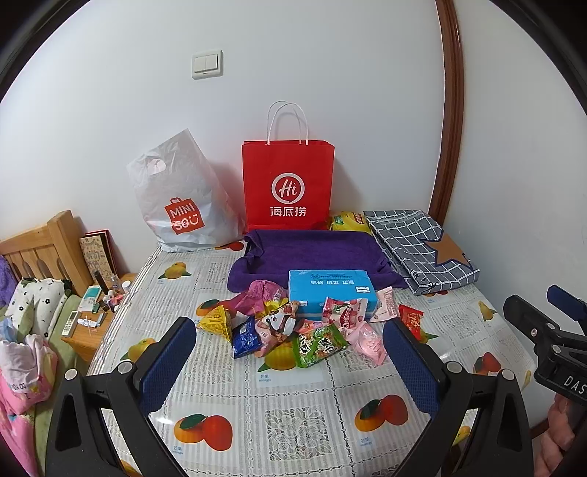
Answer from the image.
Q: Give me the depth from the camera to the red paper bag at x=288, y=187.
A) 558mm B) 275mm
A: A
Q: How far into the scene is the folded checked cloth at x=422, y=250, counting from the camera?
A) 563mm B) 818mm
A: A
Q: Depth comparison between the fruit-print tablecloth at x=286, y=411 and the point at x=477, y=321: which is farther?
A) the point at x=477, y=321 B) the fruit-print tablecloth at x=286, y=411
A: A
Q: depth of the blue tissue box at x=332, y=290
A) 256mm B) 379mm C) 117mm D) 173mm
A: B
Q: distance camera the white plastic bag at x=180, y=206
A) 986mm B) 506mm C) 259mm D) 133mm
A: B
